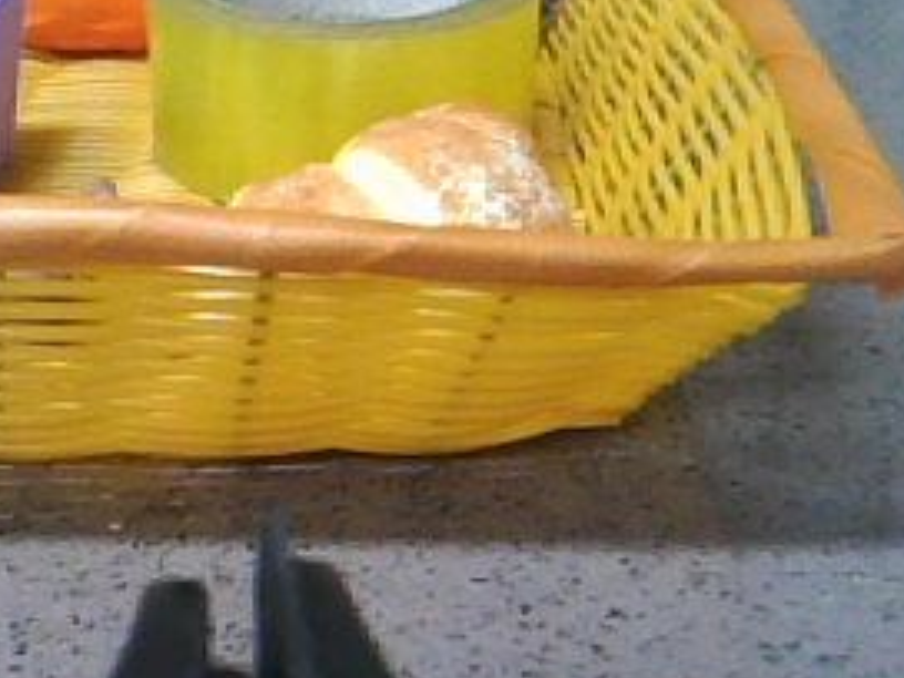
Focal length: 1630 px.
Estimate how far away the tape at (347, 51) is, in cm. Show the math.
Real size ~ 10.6 cm
Edges: (151, 86), (539, 8)
Size in the image = sqrt((539 - 151)**2 + (86 - 8)**2) = 396 px
Distance from the camera = focal length * real size / size in the image = 1630 * 10.6 / 396 = 43.6 cm
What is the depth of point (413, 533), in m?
0.300
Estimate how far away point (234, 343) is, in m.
0.281
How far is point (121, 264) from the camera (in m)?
0.265
